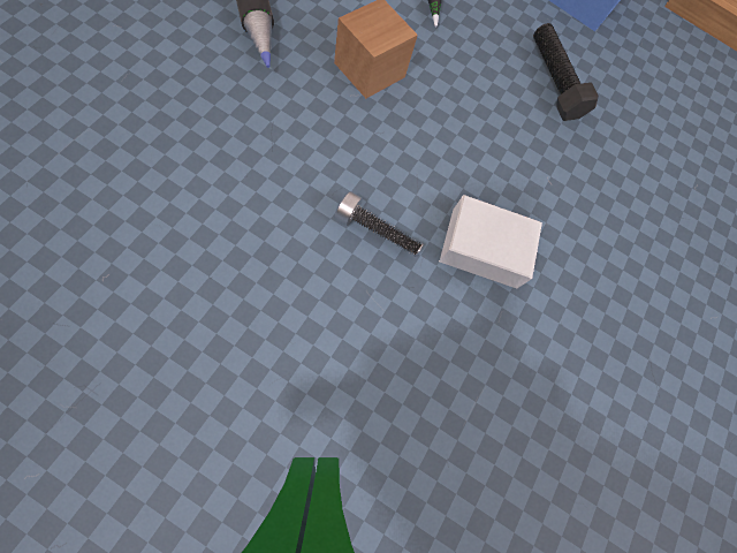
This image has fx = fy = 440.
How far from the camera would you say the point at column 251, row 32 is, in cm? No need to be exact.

about 23 cm

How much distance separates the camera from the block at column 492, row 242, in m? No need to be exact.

about 0.20 m

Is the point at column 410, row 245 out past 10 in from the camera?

no

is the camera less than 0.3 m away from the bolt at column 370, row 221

yes

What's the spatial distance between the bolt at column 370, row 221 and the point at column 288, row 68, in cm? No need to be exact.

about 10 cm

